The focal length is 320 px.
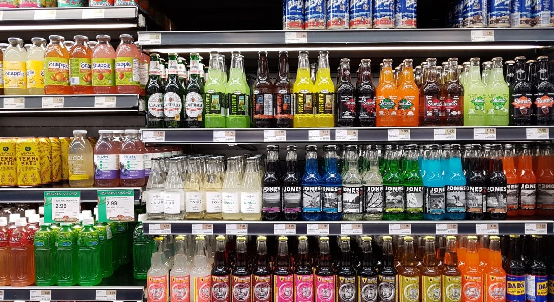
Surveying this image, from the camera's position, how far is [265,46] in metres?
2.16

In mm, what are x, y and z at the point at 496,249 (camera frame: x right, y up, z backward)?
(1382, -625, -2047)

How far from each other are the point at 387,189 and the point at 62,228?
2136 mm

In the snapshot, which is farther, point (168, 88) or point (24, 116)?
point (24, 116)

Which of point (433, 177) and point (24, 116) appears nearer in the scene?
point (433, 177)

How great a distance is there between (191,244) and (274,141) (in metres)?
0.96

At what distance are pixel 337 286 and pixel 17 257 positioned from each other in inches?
83.8

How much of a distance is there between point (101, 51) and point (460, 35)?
2.29 m

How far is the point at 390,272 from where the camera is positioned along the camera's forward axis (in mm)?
2016

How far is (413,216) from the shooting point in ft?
6.64

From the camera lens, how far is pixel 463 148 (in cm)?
231

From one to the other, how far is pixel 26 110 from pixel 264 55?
1.72 meters

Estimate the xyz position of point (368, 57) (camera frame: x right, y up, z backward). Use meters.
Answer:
(0.72, 0.74, -2.55)

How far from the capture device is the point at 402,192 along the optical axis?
6.63 ft

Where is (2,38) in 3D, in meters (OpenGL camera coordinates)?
(-2.37, 0.98, -2.81)

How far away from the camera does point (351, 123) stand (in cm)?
206

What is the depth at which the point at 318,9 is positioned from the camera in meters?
2.06

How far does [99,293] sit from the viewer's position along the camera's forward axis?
2104mm

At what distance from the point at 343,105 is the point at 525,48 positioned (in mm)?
1431

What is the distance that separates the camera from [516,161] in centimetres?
219

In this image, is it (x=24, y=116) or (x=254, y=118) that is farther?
(x=24, y=116)
